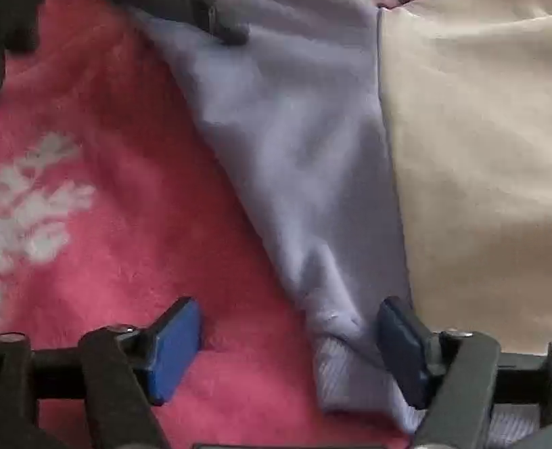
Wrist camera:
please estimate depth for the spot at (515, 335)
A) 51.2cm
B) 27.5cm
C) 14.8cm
C
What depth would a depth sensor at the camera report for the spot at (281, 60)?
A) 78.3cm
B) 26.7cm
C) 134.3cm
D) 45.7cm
B
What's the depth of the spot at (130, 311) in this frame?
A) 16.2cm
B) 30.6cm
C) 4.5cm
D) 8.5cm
A
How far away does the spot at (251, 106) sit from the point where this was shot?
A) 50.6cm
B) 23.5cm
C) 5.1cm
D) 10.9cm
B
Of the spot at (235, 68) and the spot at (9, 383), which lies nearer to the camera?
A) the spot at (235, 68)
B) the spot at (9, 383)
B
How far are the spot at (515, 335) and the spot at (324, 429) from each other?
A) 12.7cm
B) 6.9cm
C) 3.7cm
B
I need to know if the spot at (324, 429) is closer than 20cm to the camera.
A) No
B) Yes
B
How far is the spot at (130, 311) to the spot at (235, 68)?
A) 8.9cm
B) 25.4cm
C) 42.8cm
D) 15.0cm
D
